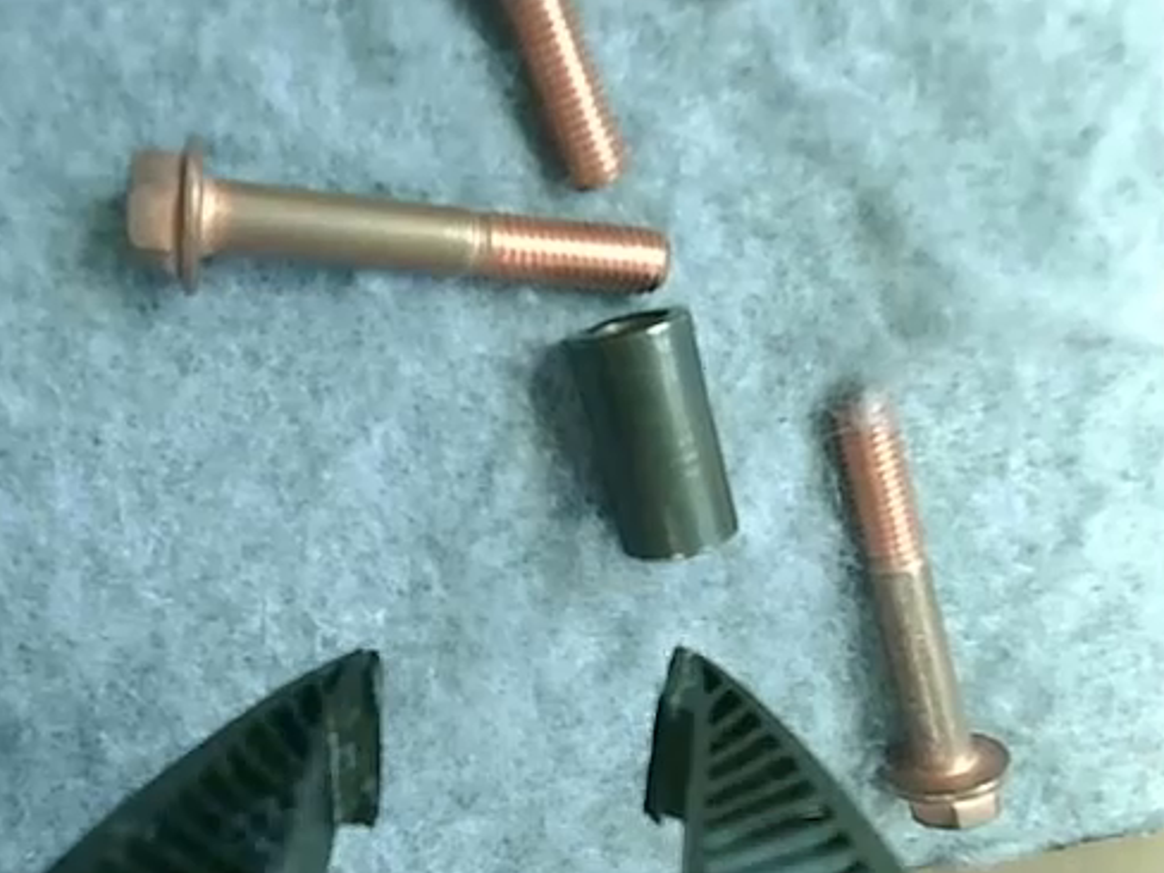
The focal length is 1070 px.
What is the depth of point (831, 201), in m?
0.163
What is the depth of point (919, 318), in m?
0.169
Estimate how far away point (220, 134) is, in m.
0.147
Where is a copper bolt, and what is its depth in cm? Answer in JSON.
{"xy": [948, 769], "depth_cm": 17.7}
